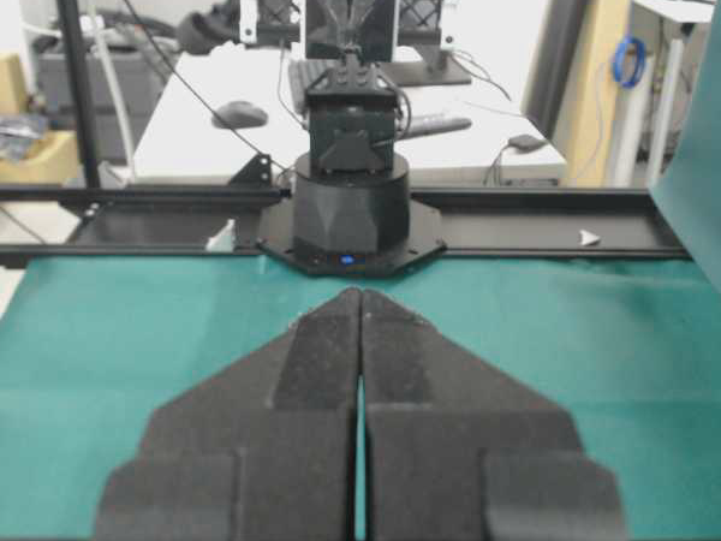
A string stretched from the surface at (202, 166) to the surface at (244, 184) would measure 11.0 cm.
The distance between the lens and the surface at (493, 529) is 7.8 cm.
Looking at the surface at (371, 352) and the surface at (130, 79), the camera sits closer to the surface at (371, 352).
